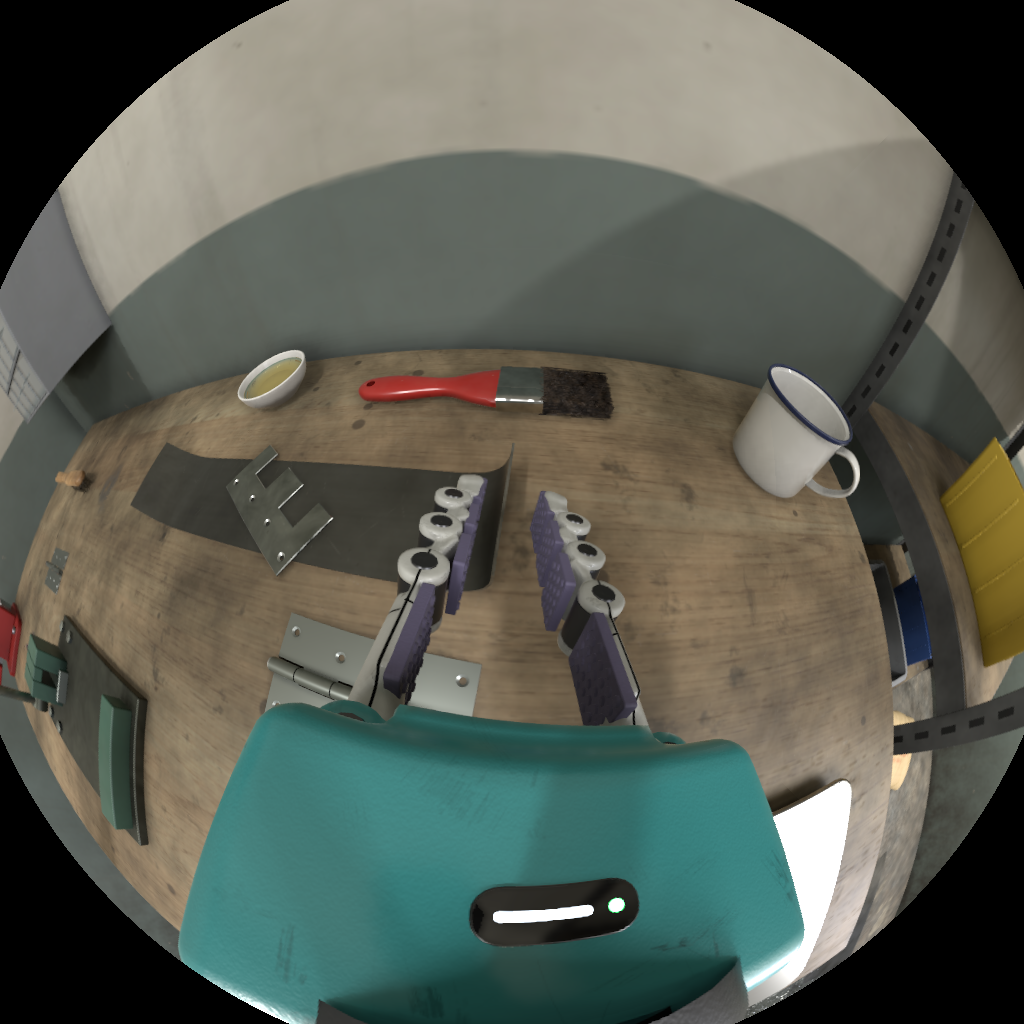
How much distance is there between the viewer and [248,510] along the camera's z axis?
212 mm

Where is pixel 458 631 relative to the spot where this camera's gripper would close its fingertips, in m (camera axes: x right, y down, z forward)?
(-0.028, 0.061, 0.026)

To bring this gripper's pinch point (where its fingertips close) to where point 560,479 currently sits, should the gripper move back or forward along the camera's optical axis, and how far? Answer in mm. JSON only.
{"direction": "forward", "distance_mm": 80}

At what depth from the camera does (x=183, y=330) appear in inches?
9.86

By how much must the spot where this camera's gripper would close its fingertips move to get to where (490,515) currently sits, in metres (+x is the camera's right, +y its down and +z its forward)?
(-0.012, -0.003, 0.053)

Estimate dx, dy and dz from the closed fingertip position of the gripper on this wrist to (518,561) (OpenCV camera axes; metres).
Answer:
(0.005, 0.025, 0.048)

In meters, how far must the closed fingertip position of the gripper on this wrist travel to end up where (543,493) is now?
0.024

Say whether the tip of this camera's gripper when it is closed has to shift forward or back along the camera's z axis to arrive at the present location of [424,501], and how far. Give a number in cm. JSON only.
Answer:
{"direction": "forward", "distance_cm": 6.8}

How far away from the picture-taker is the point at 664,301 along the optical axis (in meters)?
0.251

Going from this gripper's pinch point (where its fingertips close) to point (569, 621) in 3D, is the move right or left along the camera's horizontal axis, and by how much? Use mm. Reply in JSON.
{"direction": "right", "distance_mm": 19}

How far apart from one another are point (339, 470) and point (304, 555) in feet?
0.236

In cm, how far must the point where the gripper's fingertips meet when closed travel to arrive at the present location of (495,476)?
7.6

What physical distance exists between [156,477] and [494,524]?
0.372m

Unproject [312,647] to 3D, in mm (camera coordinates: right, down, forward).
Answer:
(-118, 80, 164)

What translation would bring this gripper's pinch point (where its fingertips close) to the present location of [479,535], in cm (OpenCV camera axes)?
(-1.8, 0.9, 5.0)

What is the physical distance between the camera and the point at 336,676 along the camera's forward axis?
15.7cm

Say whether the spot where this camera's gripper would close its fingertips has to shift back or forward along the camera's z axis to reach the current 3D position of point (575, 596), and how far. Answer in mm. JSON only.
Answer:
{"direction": "back", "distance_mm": 41}

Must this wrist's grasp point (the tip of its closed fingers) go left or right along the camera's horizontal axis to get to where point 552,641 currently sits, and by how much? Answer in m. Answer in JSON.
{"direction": "right", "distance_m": 0.023}

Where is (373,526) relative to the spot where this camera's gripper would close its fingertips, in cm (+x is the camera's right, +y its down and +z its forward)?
(-9.0, 0.5, 5.8)
